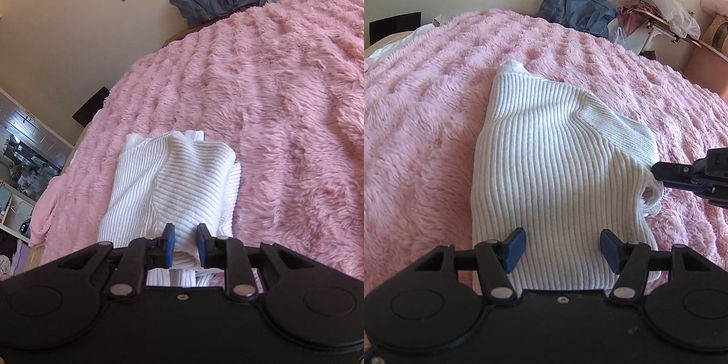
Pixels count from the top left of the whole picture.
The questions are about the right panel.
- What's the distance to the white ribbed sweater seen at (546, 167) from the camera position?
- It's roughly 17.7 centimetres from the lens.
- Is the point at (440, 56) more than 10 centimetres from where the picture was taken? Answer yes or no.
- Yes.
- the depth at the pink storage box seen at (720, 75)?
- Its depth is about 89.3 centimetres.
